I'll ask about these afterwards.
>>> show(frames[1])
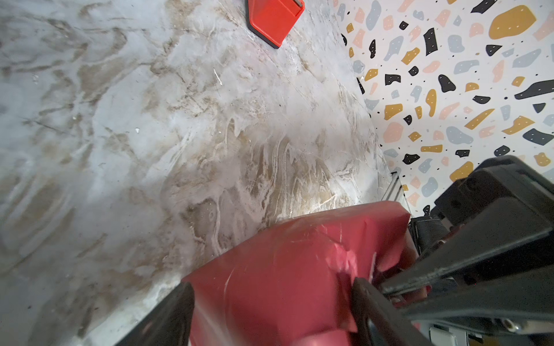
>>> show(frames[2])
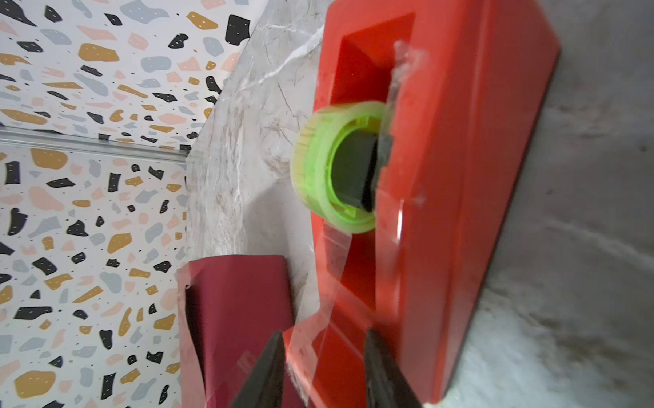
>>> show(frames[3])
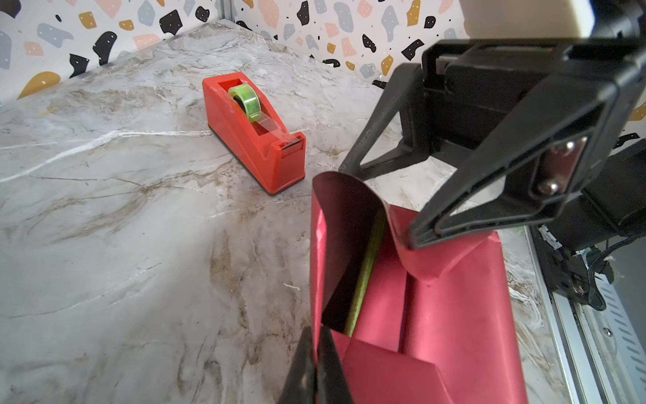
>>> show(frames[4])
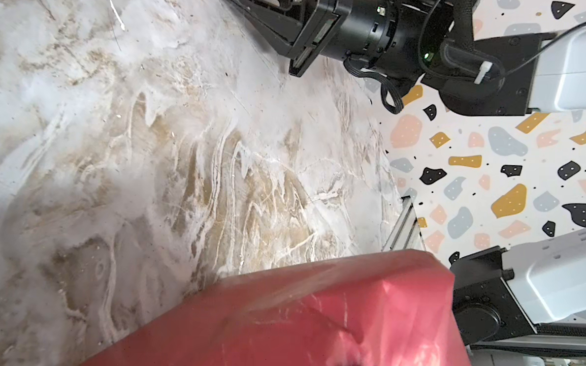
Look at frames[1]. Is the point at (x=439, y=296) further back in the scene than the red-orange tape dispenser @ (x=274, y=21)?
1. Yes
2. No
2
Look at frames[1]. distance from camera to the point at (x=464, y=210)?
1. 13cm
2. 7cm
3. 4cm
1
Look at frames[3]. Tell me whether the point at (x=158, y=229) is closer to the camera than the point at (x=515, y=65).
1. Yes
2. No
2
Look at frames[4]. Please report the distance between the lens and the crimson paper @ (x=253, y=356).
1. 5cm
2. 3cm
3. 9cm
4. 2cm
3
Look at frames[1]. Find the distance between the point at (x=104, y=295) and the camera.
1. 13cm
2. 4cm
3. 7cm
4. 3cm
1
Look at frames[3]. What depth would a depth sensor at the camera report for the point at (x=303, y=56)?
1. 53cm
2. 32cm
1
